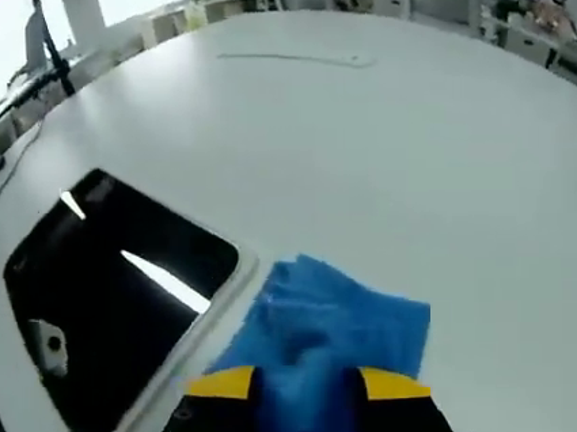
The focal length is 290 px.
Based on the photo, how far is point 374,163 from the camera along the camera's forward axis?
8.49 inches

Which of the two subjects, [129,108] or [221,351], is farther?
[129,108]

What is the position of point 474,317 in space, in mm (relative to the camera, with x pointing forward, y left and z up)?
(126, -102, -53)

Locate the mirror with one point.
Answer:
(109, 296)

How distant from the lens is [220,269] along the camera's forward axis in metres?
0.15

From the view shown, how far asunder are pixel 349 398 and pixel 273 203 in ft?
0.44

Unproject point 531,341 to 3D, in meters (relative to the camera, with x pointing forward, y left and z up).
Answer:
(0.108, -0.140, -0.068)

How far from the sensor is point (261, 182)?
0.21 metres

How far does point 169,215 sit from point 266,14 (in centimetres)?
105.2

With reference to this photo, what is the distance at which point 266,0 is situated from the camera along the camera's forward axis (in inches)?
127.85

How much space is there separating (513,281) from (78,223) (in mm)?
332

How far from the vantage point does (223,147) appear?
0.25 m

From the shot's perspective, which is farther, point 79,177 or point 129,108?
point 129,108

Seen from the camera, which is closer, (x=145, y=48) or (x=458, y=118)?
(x=458, y=118)

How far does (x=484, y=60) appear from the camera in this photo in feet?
1.52

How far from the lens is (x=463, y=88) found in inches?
12.90

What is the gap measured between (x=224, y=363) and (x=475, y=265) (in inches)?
6.00

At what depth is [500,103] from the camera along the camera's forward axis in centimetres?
30.2
